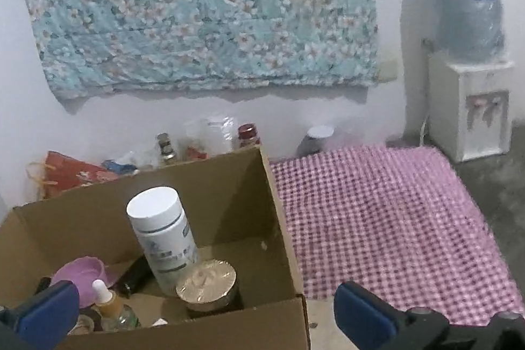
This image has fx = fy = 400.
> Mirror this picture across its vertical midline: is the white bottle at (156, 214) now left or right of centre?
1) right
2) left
1
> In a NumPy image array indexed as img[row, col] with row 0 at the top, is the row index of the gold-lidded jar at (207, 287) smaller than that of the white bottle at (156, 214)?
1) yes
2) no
2
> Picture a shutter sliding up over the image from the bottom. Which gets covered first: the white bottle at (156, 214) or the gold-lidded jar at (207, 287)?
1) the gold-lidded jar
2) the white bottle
1
